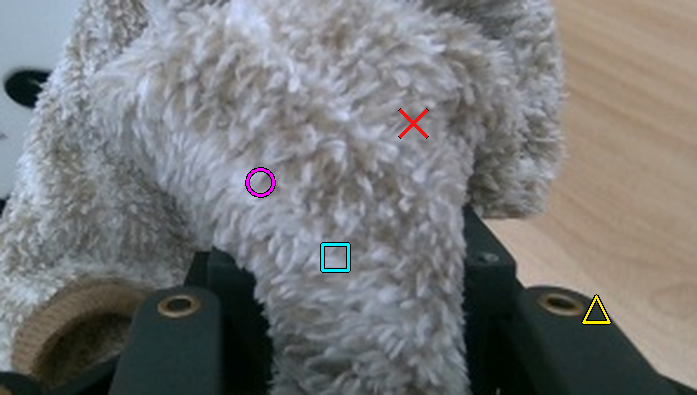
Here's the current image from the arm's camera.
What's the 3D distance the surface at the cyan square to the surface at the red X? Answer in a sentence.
That's roughly 1.0 in.
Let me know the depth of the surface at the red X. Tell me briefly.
3.2 in from the camera.
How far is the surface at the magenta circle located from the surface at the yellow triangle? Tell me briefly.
~2.0 in
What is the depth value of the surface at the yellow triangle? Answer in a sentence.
I'd say 3.0 in.
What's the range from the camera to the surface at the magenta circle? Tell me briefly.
Close to 3.0 in.
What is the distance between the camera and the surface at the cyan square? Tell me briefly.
Depth: 2.9 in.
